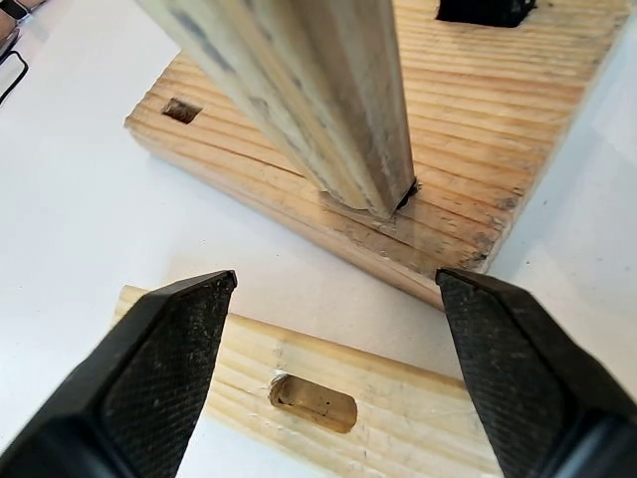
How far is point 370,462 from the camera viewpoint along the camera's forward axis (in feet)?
0.302

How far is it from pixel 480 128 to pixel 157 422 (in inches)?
5.21

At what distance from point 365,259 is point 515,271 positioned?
0.056 metres

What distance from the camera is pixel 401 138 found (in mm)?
83

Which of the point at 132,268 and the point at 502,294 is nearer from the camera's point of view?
the point at 502,294

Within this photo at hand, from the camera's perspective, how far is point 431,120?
12.0cm

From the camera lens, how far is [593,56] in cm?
11.0

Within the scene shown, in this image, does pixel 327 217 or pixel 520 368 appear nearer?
pixel 520 368

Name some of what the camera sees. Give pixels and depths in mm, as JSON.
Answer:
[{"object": "loose slotted leg", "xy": [318, 402], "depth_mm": 106}]

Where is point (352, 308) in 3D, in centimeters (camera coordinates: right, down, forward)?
(1.0, 2.1, 12.8)

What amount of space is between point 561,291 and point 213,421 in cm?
14.3

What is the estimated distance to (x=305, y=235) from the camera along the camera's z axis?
0.140m

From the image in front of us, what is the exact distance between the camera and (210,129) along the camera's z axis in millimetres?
160

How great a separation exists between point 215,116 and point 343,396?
153 millimetres

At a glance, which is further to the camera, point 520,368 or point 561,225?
point 561,225

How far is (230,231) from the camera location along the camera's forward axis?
0.157m

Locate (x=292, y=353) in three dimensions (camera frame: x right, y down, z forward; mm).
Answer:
(-13, 34, 110)

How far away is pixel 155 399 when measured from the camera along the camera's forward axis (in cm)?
6.1
